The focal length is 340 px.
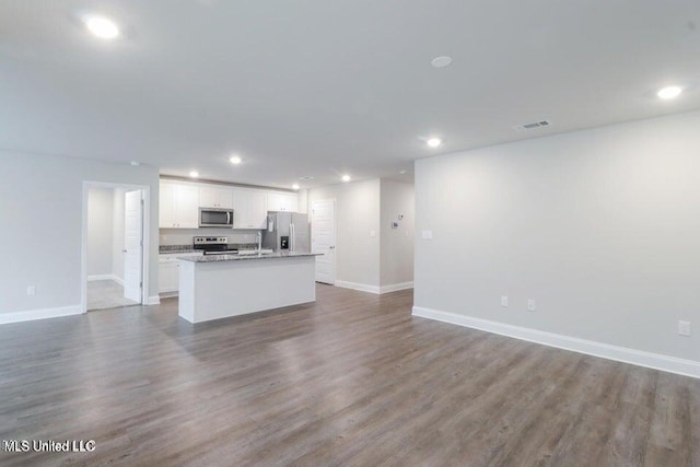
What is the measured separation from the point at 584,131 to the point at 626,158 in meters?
0.50

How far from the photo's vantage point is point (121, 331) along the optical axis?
4.34 meters

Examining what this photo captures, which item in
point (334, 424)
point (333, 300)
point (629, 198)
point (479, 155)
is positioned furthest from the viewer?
point (333, 300)

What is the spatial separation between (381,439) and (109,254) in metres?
9.51

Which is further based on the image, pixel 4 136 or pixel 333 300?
pixel 333 300

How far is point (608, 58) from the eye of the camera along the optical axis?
89.0 inches

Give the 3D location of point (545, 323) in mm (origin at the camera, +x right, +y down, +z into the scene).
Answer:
(2336, 1073, 4020)

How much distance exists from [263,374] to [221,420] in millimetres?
756

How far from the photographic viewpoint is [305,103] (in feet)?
10.00

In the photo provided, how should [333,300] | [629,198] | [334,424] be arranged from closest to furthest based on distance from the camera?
[334,424], [629,198], [333,300]

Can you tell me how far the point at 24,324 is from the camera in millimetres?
4664

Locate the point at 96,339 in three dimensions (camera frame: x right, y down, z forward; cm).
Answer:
(-303, 127, 402)

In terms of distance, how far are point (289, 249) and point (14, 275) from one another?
15.4 ft

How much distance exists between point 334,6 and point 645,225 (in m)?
3.65

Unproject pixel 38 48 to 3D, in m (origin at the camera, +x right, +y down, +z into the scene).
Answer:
(-1.97, -1.17, 2.13)

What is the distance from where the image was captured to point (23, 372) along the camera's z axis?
307 cm

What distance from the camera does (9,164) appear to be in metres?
4.74

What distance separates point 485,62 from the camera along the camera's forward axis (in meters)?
2.32

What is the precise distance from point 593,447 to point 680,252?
2.32 meters

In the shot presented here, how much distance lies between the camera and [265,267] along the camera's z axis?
5.42m

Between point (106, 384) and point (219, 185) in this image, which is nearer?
point (106, 384)

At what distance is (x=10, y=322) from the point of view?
4.74 m

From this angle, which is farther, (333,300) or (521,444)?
(333,300)
